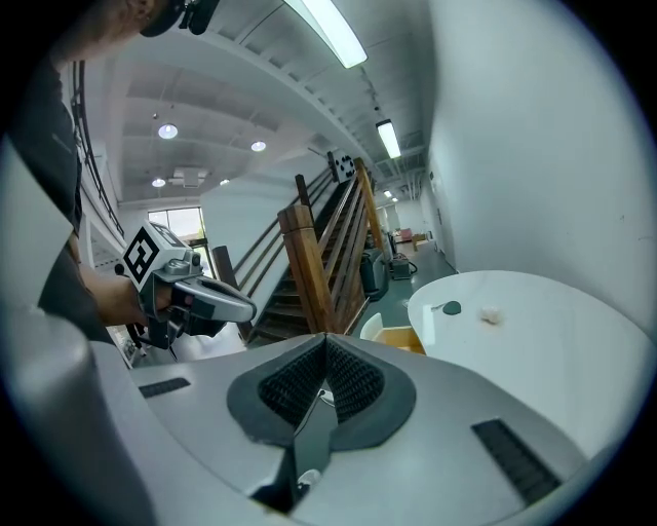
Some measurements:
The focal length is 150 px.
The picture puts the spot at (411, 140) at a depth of 7.6 feet.
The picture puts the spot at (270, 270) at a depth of 7.8 feet.
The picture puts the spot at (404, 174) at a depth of 11.8 feet.
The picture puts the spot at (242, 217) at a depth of 7.0 feet.
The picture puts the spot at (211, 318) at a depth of 0.5 feet.
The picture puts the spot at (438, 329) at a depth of 1.1 feet.
